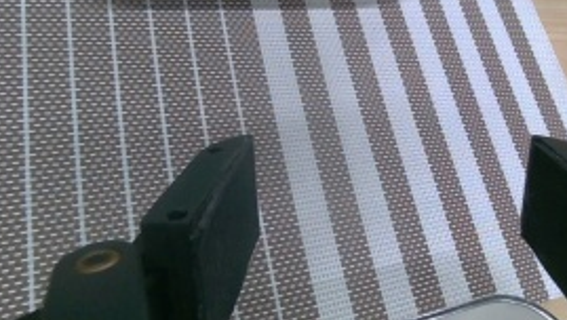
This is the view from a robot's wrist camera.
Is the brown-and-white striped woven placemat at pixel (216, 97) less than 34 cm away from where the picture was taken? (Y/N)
Y
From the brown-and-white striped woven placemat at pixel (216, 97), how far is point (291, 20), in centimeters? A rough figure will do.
5 cm
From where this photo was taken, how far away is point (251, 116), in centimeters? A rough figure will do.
16 cm
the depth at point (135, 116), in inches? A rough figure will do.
6 in
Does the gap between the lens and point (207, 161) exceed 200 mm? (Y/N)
N
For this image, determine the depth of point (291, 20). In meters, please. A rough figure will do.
0.18 m
